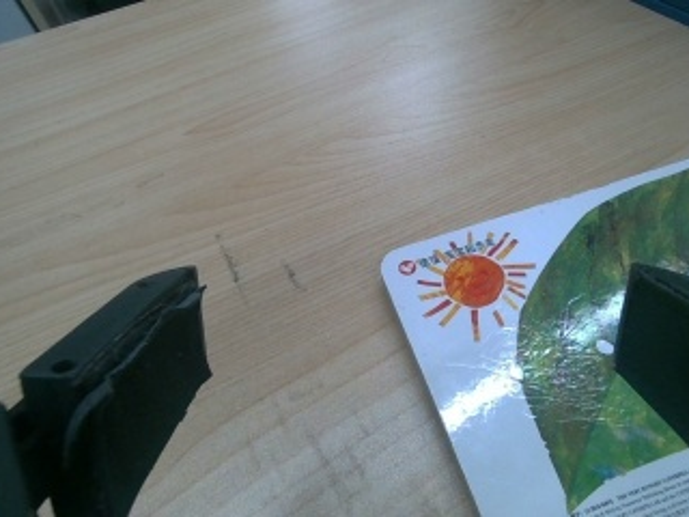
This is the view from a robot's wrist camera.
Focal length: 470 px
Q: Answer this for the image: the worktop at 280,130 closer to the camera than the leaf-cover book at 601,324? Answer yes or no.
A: no
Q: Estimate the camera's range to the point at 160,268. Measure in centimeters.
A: 20 centimeters
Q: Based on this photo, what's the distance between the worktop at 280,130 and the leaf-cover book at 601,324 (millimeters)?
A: 181 millimeters
